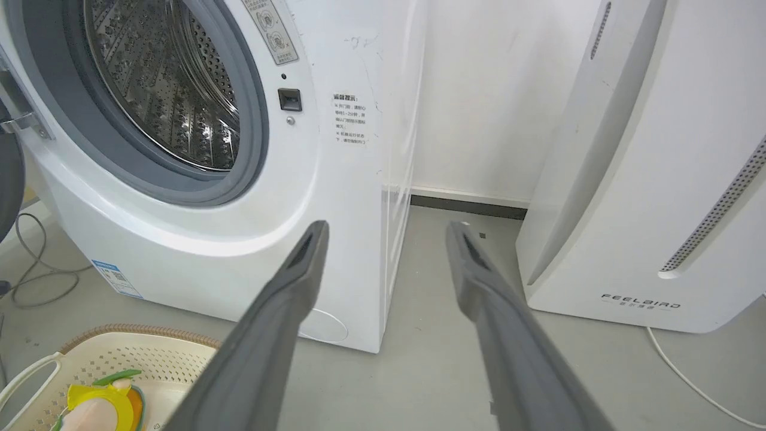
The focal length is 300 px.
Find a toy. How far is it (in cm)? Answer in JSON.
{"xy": [99, 406], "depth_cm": 36.5}
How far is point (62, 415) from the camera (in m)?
0.37
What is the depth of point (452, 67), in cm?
70.1
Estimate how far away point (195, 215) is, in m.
0.45
